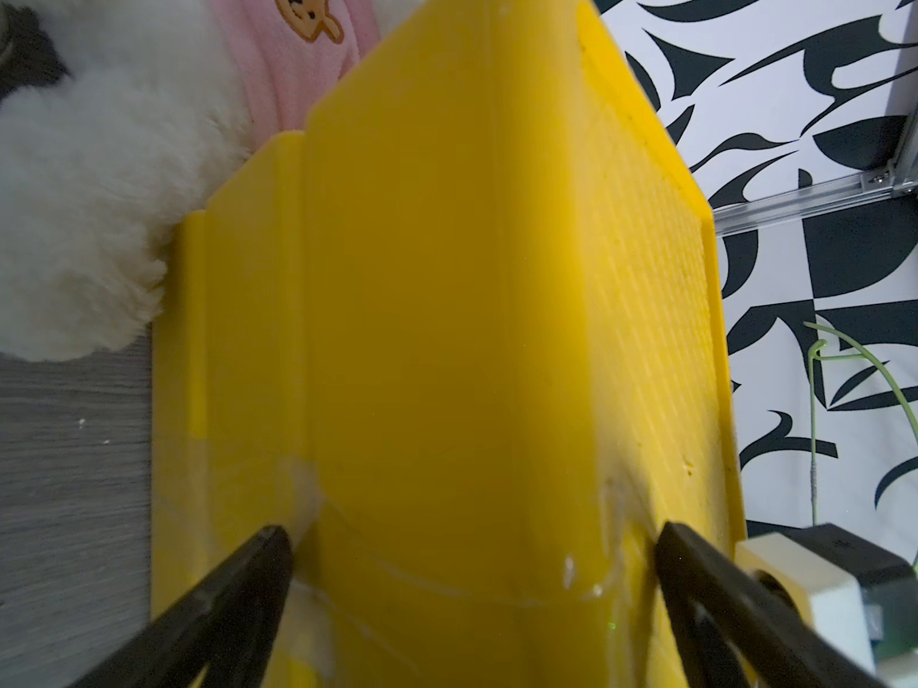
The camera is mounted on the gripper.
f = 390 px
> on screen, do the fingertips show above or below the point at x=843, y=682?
above
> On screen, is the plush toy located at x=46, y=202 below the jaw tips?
no
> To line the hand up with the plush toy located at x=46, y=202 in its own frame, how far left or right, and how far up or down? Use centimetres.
13 cm left, 7 cm up
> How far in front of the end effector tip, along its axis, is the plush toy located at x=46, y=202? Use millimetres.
roughly 65 mm
